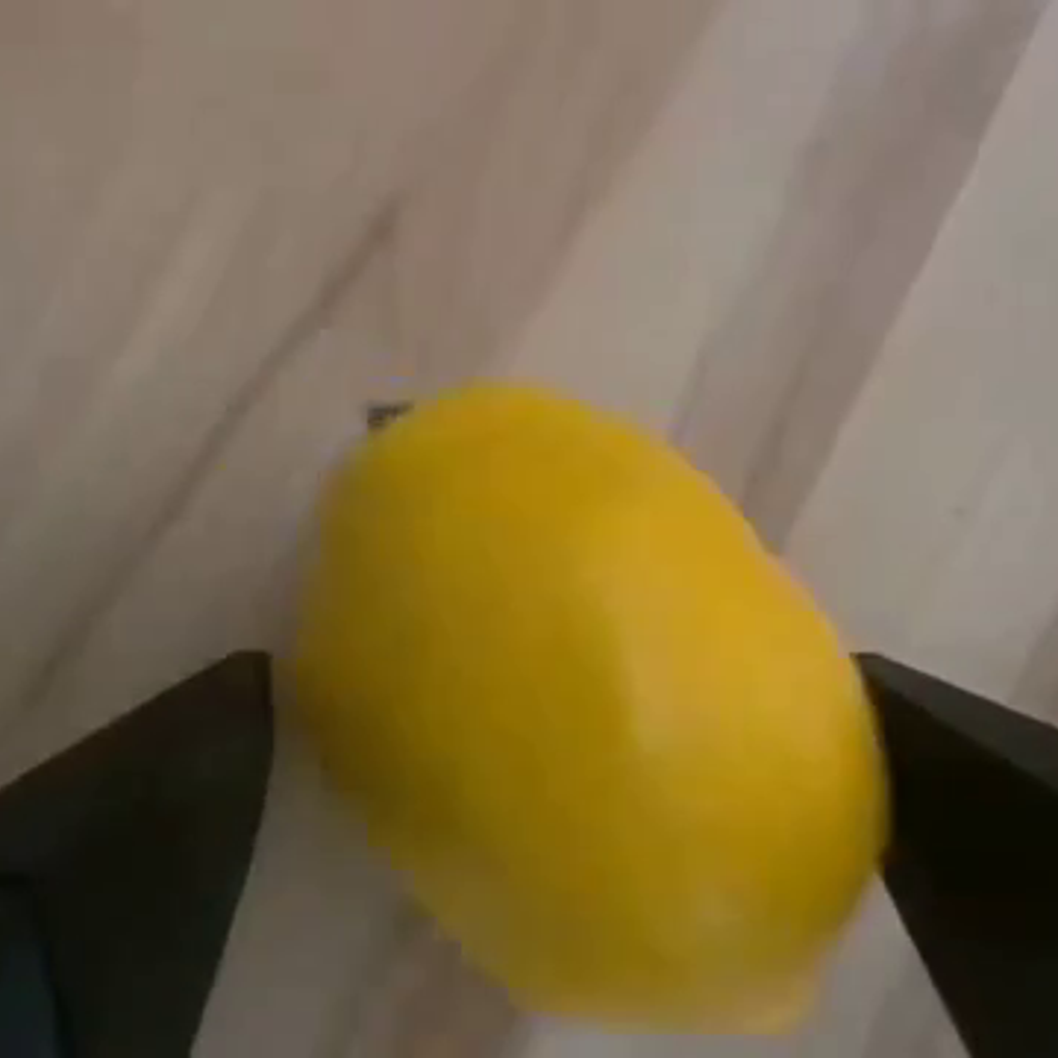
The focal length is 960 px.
From this photo, how wide is the yellow lemon at [583, 706] in cm? 4.6 centimeters
Quick question, how long is the yellow lemon at [583, 706] in cm? 6.6 centimeters
